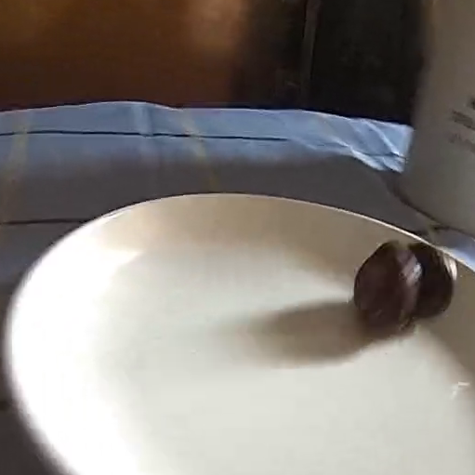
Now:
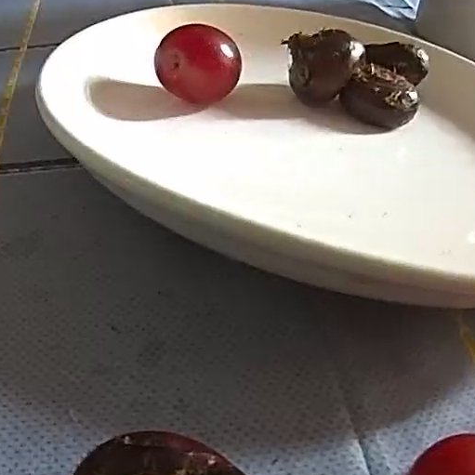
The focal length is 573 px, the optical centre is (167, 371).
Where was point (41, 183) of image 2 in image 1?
[13, 431]
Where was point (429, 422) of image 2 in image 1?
out of view
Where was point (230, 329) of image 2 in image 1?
out of view
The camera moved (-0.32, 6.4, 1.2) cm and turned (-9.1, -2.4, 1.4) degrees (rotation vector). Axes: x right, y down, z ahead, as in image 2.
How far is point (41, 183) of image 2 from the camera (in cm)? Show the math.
In image 1: (13, 431)
Lens distortion: too large to triangulate
Estimated depth ≈ 21.4 cm
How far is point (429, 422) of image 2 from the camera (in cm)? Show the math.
In image 1: out of view, so can't triangulate
Estimated depth ≈ 14.9 cm
